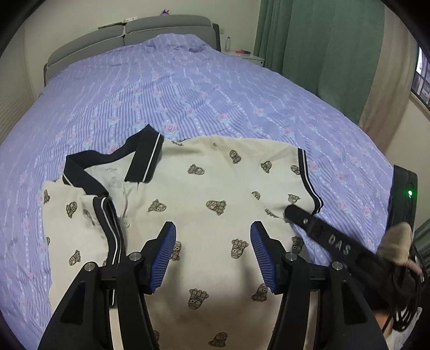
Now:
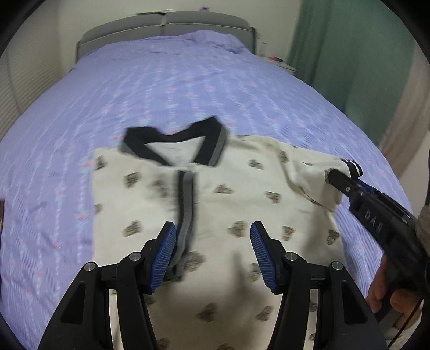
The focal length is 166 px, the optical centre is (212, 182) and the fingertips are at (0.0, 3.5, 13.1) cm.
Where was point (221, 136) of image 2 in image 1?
[157, 145]
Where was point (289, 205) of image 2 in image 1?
[237, 214]
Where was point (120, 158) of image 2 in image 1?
[61, 189]
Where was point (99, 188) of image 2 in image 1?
[47, 221]
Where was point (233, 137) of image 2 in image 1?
[170, 144]
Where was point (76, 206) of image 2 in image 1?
[37, 238]
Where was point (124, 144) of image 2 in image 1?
[63, 174]
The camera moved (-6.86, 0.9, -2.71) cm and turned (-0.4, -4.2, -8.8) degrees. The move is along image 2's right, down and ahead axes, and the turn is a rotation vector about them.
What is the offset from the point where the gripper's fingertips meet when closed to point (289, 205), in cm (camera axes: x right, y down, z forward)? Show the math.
Match in image 1: (237, 214)
Lens distortion: too large to triangulate
Estimated depth ≈ 21.0 cm
Right of the camera ≈ 10.7 cm
Down from the camera ≈ 3.2 cm
From the fingertips = (right, down, depth) - fingertips = (10.7, 3.2, 21.0) - (0.0, 3.5, 13.1) = (10.7, -0.3, 7.9) cm
Would the fingertips close on that exact spot? no
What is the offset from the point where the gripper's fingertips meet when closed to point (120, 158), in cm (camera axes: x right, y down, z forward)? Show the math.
Match in image 1: (61, 189)
Lens distortion: too large to triangulate
Estimated depth ≈ 19.3 cm
Right of the camera ≈ -12.1 cm
Down from the camera ≈ -3.2 cm
From the fingertips = (right, down, depth) - fingertips = (-12.1, -3.2, 19.3) - (0.0, 3.5, 13.1) = (-12.1, -6.7, 6.2) cm
Would the fingertips close on that exact spot? no
